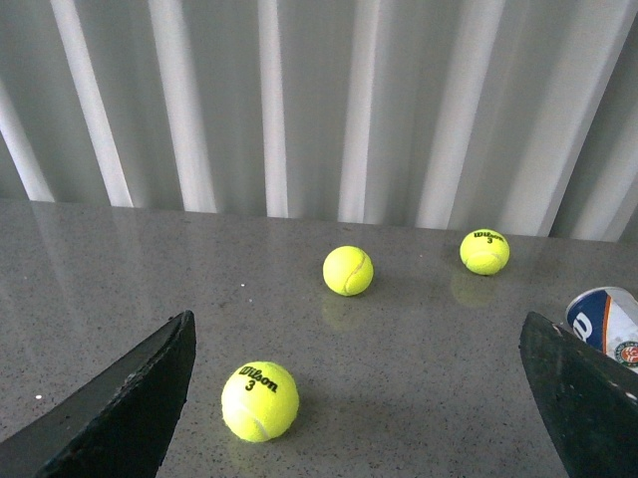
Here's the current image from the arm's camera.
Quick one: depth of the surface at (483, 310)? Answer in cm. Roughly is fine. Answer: Somewhere near 53 centimetres.
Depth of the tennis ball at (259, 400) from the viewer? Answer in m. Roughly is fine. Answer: Looks like 0.33 metres.
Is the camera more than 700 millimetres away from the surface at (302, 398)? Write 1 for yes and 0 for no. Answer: 0
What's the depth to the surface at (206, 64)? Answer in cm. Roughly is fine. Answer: 60 centimetres.
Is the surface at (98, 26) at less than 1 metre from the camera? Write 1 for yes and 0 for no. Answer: 1
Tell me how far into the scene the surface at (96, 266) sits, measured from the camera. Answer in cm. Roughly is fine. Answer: Approximately 57 centimetres.
